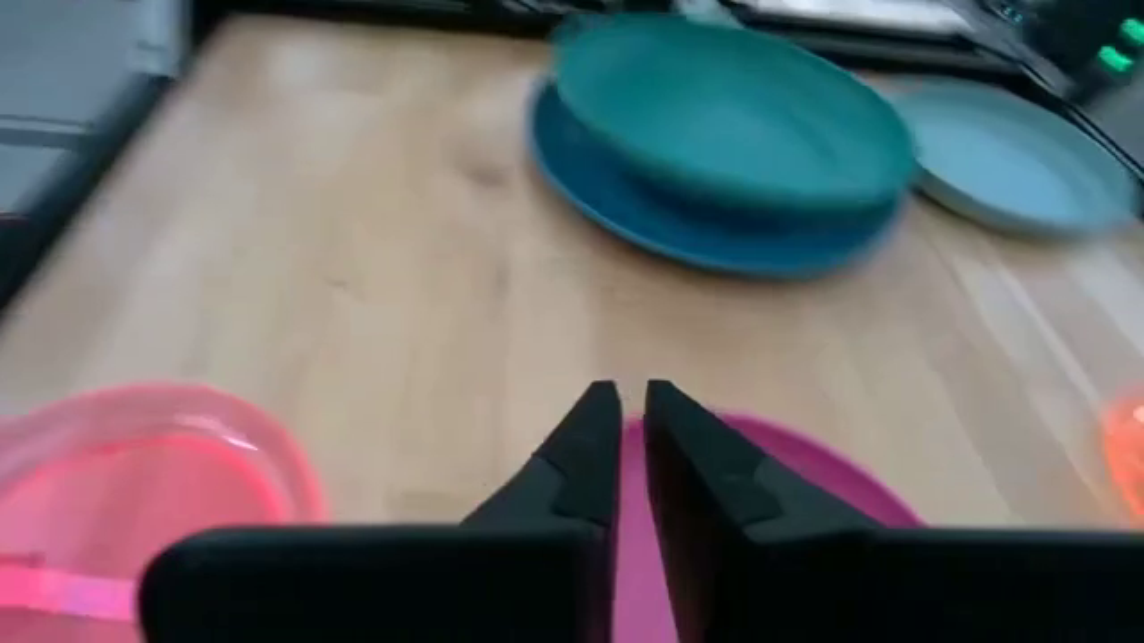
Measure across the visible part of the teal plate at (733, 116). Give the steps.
True size ≈ 23.8 cm
Edge pixels: (554, 74), (914, 161)
Size in pixels = √((914 - 554)² + (161 - 74)²) = 370 px
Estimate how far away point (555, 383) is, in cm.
27.7
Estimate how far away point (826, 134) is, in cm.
42.2
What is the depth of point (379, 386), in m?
0.265
